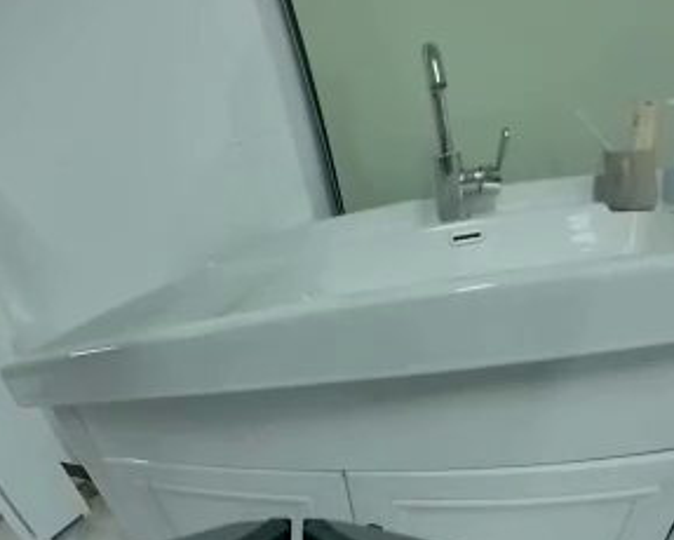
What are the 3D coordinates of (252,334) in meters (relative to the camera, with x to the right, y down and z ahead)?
(-0.050, 0.037, 0.202)

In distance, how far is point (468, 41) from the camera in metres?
0.71

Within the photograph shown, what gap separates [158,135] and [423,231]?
0.60 meters

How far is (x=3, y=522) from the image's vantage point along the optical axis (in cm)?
91.0

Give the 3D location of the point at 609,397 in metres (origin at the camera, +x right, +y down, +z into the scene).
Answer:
(0.178, 0.073, 0.191)

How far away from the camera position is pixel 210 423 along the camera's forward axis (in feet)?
0.86

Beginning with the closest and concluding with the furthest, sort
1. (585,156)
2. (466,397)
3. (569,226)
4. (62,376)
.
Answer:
(466,397), (62,376), (569,226), (585,156)

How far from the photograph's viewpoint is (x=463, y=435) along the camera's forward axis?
0.721ft

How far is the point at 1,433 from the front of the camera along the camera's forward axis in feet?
2.67

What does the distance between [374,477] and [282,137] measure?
624mm

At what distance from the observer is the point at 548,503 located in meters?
0.22

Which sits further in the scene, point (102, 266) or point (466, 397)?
point (102, 266)

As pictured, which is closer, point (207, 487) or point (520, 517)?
point (520, 517)

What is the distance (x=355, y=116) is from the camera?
2.593 feet

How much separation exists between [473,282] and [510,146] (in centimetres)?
68.2

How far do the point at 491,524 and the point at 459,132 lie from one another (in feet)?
2.39

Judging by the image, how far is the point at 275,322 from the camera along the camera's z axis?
0.20m

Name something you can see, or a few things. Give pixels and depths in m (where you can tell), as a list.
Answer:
- small cup (628, 179)
- shiny tap (449, 191): 0.586 m
